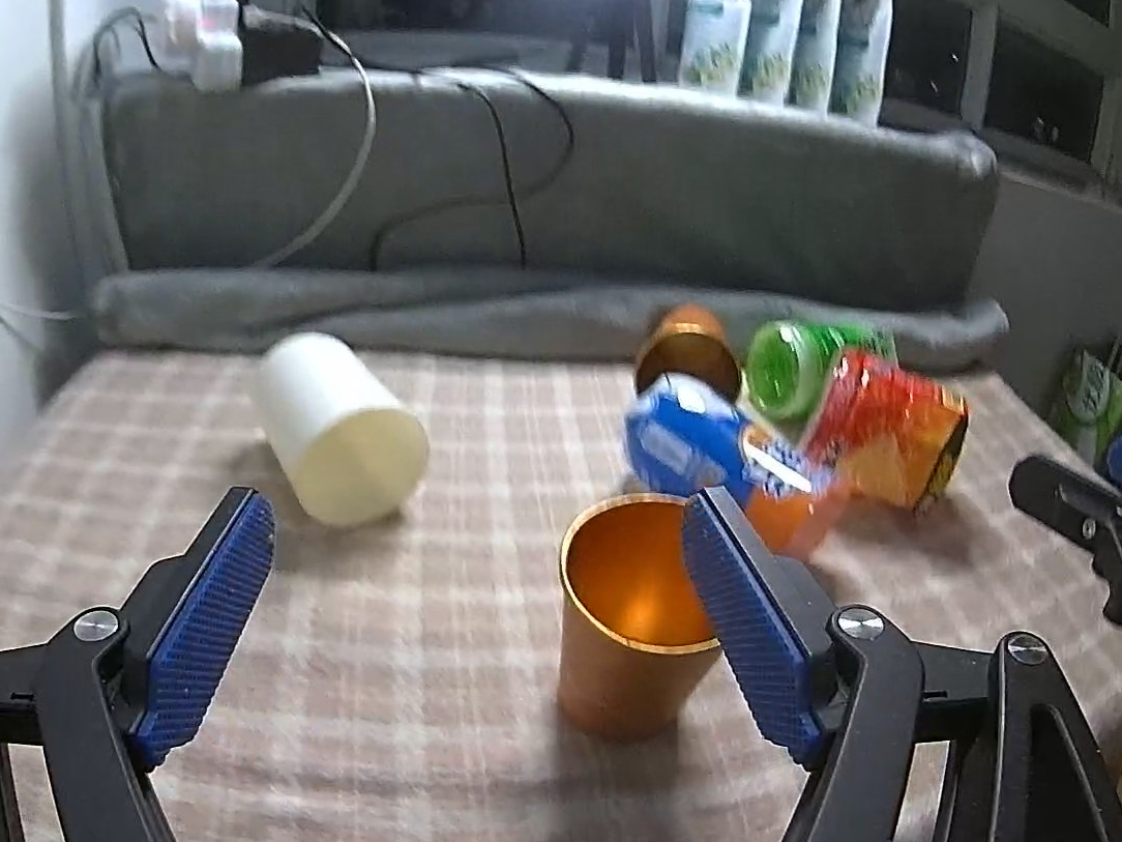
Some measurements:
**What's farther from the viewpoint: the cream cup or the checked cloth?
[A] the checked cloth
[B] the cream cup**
B

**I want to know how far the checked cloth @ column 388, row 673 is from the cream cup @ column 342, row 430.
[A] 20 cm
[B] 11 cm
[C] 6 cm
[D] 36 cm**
B

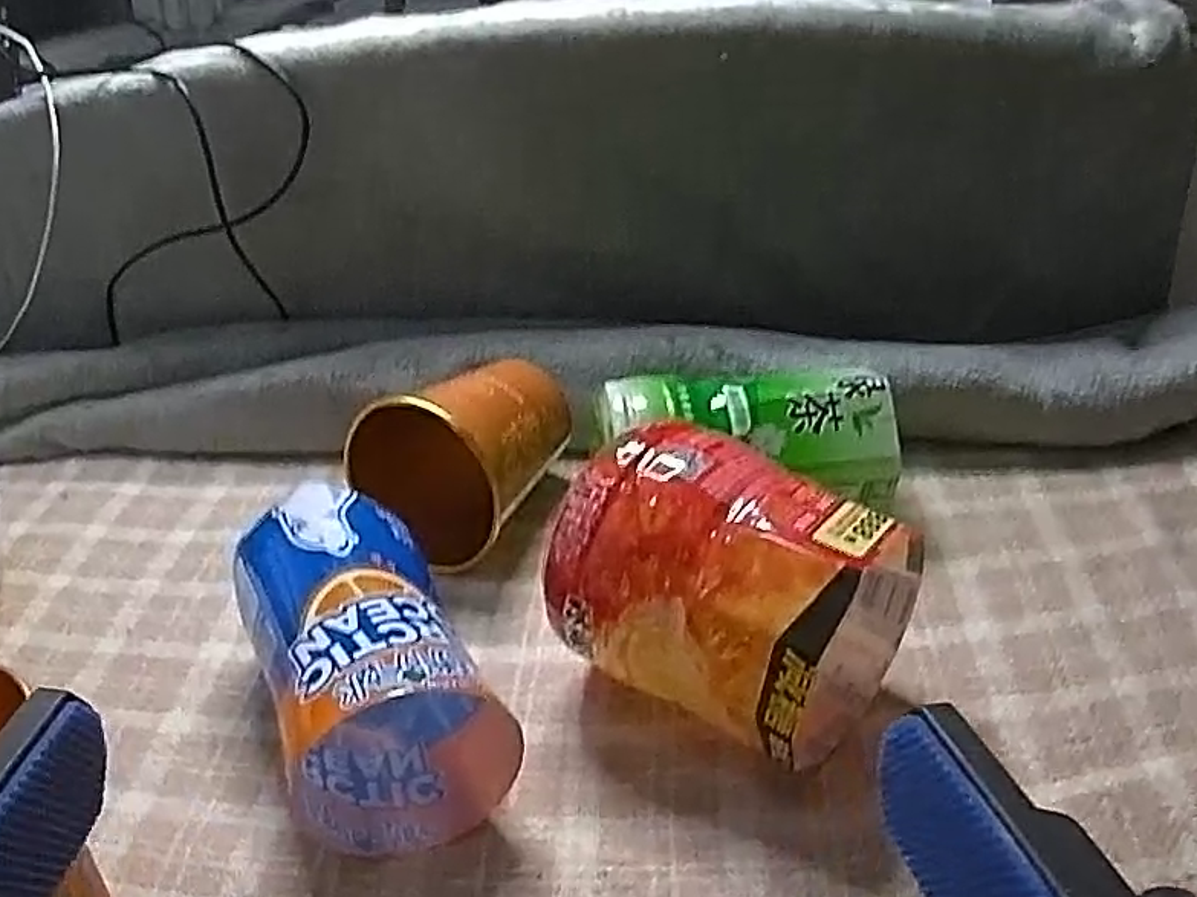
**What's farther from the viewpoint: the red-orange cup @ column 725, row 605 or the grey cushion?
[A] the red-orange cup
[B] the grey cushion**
B

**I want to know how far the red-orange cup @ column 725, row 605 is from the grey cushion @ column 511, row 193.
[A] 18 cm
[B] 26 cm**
B

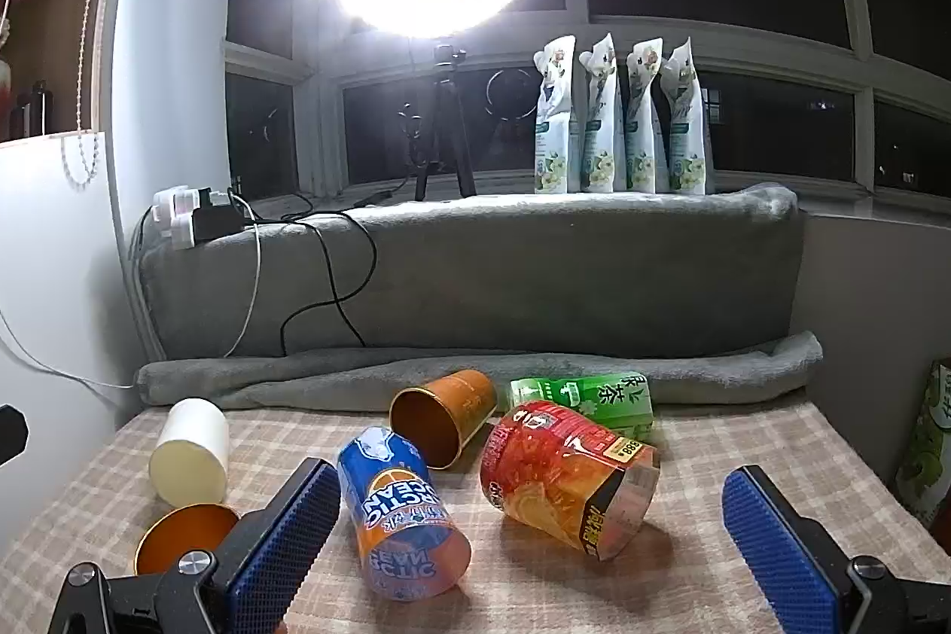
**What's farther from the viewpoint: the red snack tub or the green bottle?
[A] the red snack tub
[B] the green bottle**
B

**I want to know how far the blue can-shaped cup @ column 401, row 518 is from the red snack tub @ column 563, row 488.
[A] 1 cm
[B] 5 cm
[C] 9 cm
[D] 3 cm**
C

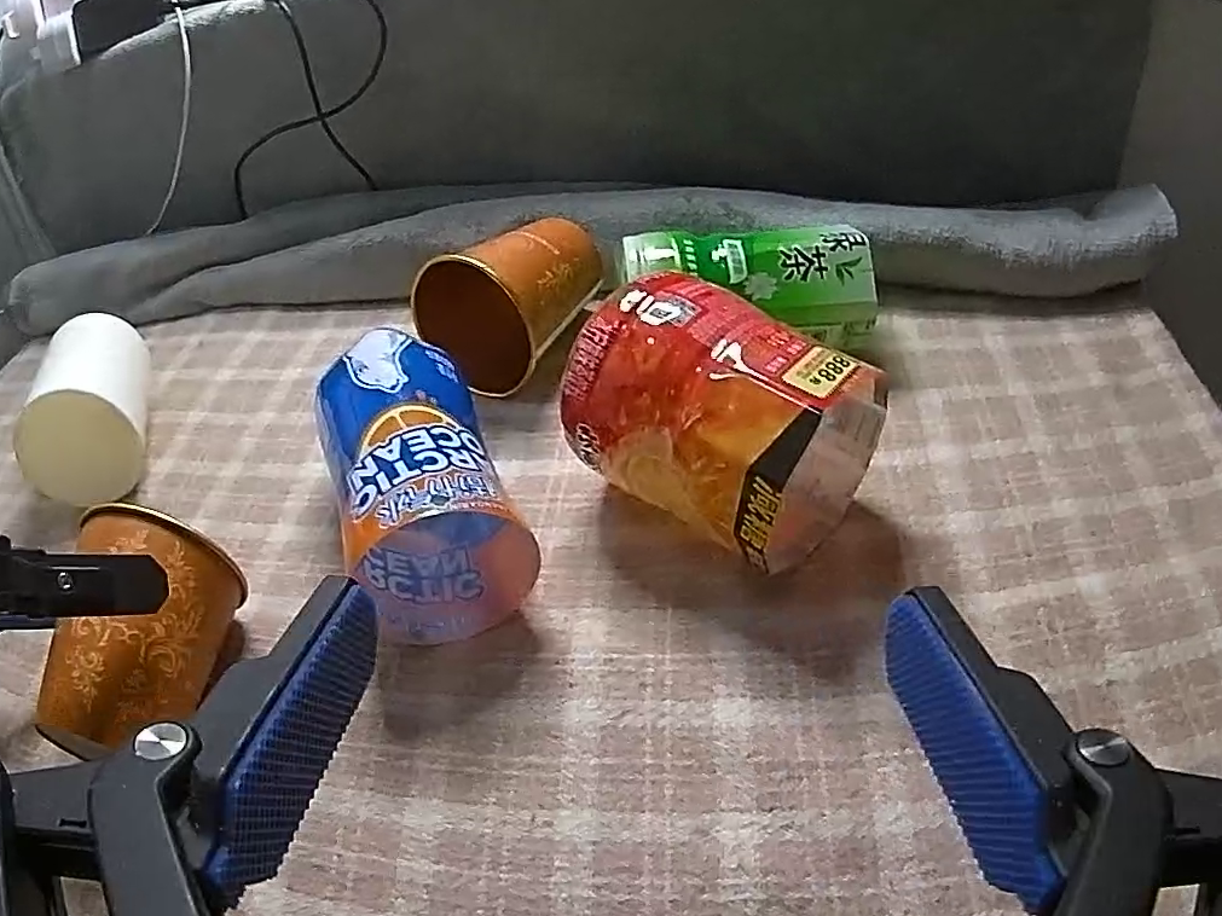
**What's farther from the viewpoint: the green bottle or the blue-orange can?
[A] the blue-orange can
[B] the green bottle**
B

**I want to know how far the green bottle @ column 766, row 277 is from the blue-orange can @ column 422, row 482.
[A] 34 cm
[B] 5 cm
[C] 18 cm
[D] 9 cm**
C

